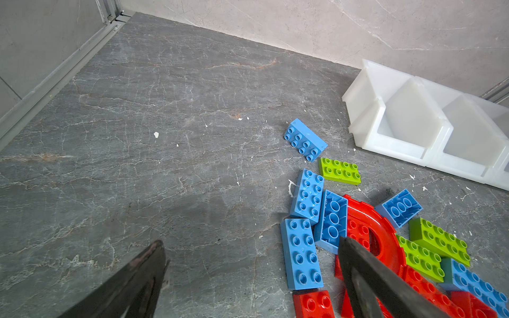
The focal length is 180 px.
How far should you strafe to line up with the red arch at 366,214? 6.2in right
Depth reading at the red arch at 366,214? 9.7in
